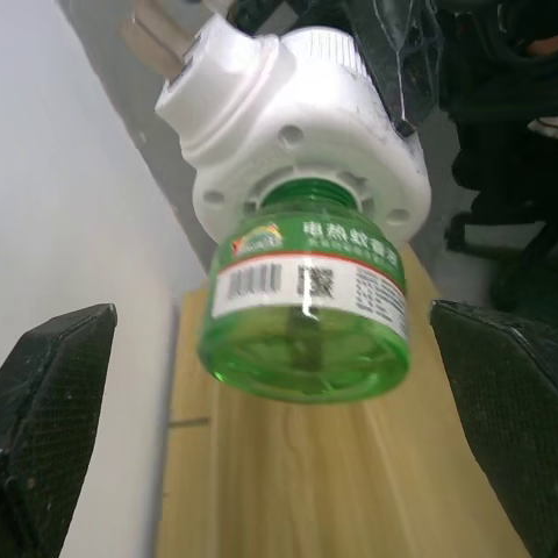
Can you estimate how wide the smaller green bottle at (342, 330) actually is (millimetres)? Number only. 40
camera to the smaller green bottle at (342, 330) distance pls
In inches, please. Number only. 3.4
